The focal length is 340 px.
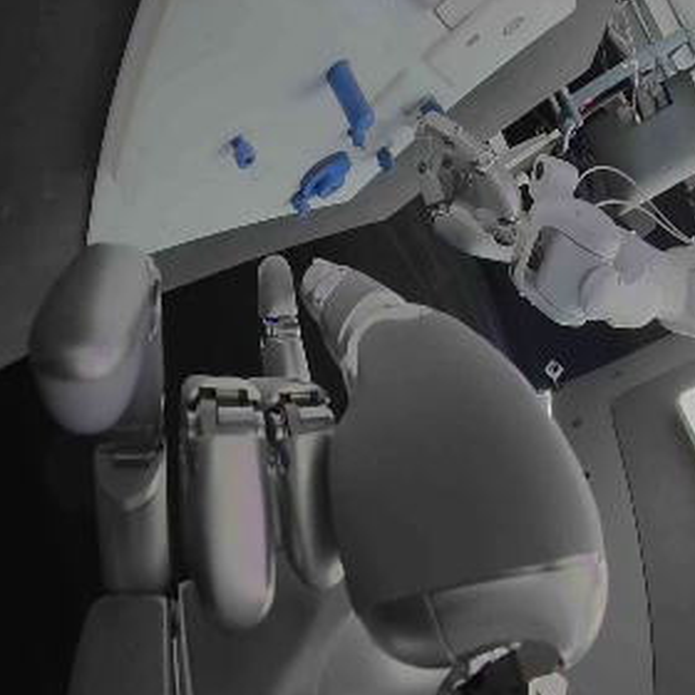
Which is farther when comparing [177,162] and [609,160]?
[609,160]

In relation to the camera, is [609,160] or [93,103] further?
[609,160]

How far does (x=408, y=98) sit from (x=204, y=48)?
0.742 feet

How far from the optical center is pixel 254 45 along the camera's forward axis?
0.419ft

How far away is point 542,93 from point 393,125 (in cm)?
45.4

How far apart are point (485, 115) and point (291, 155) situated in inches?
16.03

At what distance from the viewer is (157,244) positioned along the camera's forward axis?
247 millimetres

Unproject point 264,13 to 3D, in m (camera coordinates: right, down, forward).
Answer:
(-0.036, -0.116, 0.115)

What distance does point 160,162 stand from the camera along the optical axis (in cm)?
15.5

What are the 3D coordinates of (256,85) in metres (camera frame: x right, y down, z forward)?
(-0.048, -0.111, 0.152)

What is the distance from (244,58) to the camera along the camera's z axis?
0.430 ft

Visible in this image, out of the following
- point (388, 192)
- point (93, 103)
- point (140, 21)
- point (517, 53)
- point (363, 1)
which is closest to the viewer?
point (140, 21)

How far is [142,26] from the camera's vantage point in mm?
93

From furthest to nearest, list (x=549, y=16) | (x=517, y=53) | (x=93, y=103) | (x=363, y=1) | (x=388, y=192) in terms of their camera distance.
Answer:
(x=388, y=192), (x=517, y=53), (x=549, y=16), (x=363, y=1), (x=93, y=103)

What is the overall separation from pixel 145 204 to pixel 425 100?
272mm

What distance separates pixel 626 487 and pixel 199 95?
256.7cm

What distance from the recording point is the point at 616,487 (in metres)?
1.731

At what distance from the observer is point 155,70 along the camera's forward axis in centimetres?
10.4

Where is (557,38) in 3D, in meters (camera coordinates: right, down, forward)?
(0.281, -0.331, 0.322)

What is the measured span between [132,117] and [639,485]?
2.577 m

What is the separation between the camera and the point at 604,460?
194.4 centimetres

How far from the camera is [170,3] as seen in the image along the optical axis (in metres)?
0.084

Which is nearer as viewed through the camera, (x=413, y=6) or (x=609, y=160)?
(x=413, y=6)
